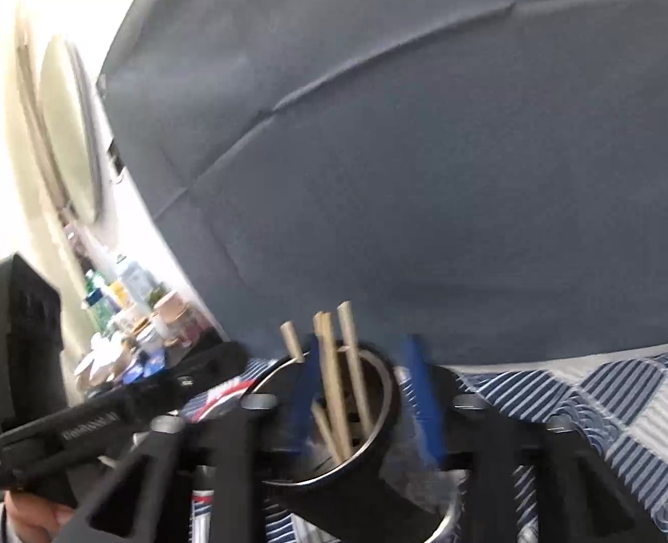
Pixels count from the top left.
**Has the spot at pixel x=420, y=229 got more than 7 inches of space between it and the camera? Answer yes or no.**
yes

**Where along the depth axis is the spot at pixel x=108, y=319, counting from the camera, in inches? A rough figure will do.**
approximately 32 inches

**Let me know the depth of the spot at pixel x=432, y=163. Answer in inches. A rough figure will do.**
approximately 8 inches

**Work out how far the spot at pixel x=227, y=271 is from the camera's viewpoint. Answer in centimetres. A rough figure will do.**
approximately 44 centimetres

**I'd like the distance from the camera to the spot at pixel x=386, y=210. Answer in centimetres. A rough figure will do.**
approximately 25 centimetres

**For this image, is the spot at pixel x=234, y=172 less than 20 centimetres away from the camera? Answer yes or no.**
no

